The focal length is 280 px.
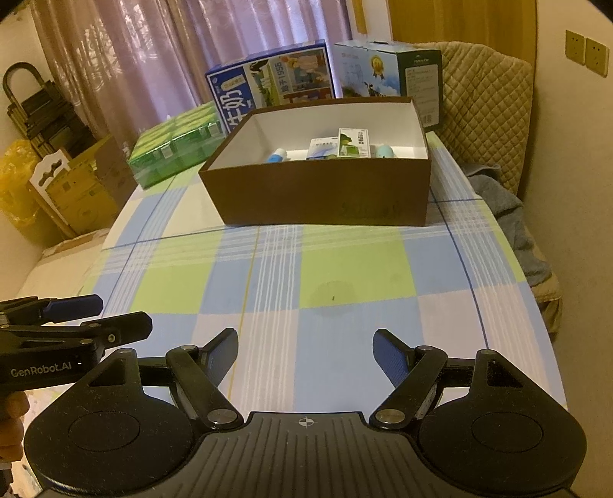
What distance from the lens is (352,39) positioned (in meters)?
1.121

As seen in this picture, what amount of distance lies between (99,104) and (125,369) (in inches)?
82.88

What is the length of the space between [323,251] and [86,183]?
1.248 meters

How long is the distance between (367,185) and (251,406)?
1.014 feet

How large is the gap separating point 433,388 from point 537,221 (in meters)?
1.081

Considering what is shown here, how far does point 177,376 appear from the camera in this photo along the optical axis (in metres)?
0.074

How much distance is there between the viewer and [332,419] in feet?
0.187

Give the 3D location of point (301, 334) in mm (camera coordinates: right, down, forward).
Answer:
(-5, 83, 334)

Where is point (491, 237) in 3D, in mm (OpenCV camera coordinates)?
(275, -40, 361)

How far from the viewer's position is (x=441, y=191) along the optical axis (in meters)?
0.444

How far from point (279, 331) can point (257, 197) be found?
8.18 inches

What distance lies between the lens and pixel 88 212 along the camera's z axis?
1.106 m

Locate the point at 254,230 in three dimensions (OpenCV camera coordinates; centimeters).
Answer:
(-8.5, -5.8, 47.5)

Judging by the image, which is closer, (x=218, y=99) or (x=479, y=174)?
(x=218, y=99)

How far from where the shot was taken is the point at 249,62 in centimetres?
50.5

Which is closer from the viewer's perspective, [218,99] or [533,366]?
[533,366]

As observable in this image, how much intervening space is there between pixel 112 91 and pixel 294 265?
182.8cm

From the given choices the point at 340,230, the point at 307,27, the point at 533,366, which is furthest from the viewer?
the point at 307,27

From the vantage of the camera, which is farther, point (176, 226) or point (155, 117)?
point (155, 117)

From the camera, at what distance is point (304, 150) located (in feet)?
1.994

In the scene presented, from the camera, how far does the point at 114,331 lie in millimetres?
147

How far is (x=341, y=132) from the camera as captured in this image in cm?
49.1

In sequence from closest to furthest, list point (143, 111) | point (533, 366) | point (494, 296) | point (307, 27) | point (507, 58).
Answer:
point (533, 366) → point (494, 296) → point (507, 58) → point (307, 27) → point (143, 111)
